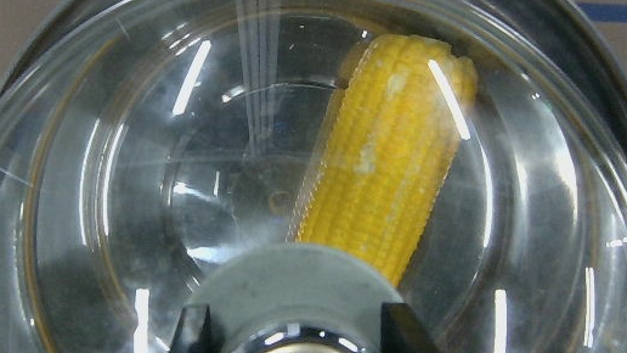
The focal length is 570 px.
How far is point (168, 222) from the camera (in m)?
0.260
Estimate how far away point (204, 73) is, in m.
0.244
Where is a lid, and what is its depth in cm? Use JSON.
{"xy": [186, 133], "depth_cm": 25.9}
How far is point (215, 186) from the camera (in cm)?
27.2
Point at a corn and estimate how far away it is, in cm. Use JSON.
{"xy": [365, 203], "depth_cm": 22.4}
